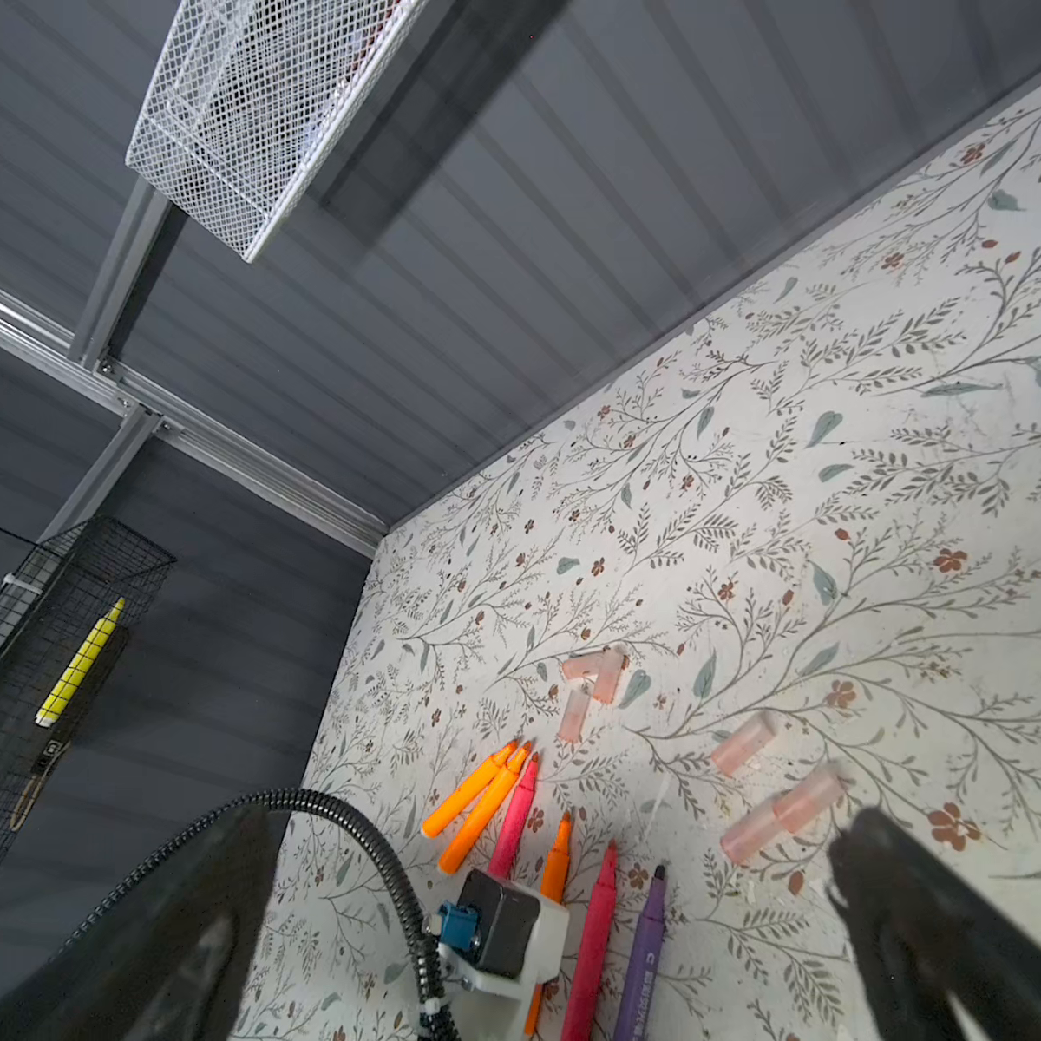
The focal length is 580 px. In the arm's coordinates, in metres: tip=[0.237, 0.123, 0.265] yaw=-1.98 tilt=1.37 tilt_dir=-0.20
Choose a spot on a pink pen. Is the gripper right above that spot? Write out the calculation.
Pink pen: pixel (520, 804)
Going straight down, the gripper lands at: (1017, 1022)
Offset right in the picture ≈ -0.269 m
Offset up in the picture ≈ 0.145 m
Picture right, in the arm's axes = (cos(yaw), sin(yaw)) = (cos(-1.98), sin(-1.98)) = (-0.398, -0.917)
Picture up, in the arm's axes = (-sin(yaw), cos(yaw)) = (0.917, -0.398)
Move = offset right * picture right + offset up * picture up = -0.269 * (-0.398, -0.917) + 0.145 * (0.917, -0.398) = (0.240, 0.189) m
Goal = tip + move = (0.237, 0.123) + (0.240, 0.189) = (0.477, 0.312) m
Length of the move = sqrt(0.240^2 + 0.189^2) = 0.305 m
Lined up (within 0.02 m)? 0.305 >= 0.02, so no
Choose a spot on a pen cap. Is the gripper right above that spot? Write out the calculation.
Pen cap: pixel (756, 731)
Going straight down, the gripper lands at: (1017, 1022)
Offset right in the picture ≈ -0.068 m
Offset up in the picture ≈ 0.129 m
Picture right, in the arm's axes = (cos(yaw), sin(yaw)) = (cos(-1.98), sin(-1.98)) = (-0.398, -0.917)
Picture up, in the arm's axes = (-sin(yaw), cos(yaw)) = (0.917, -0.398)
Move = offset right * picture right + offset up * picture up = -0.068 * (-0.398, -0.917) + 0.129 * (0.917, -0.398) = (0.145, 0.011) m
Goal = tip + move = (0.237, 0.123) + (0.145, 0.011) = (0.382, 0.134) m
Length of the move = sqrt(0.145^2 + 0.011^2) = 0.145 m
Lined up (within 0.02 m)? 0.145 >= 0.02, so no
